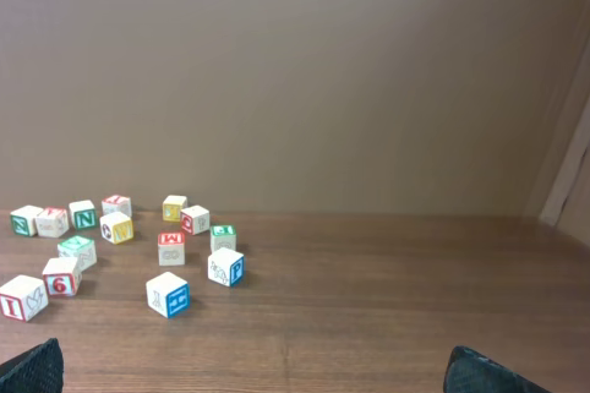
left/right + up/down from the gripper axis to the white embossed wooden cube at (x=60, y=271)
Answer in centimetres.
left by 20.5, down by 15.0

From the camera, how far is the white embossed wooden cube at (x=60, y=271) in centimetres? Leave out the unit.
41.5

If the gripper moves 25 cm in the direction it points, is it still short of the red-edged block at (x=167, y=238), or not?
Yep.

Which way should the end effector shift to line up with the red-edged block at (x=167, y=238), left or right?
left

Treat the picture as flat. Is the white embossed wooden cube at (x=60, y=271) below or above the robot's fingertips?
Above.

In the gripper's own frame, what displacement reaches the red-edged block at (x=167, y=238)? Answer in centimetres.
left by 10.9, down by 15.0, forward by 35.9

